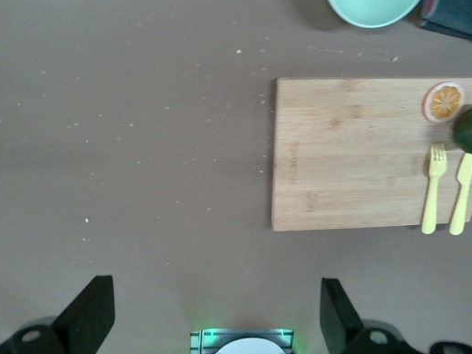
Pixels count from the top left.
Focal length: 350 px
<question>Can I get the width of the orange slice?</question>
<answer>5.8 centimetres</answer>
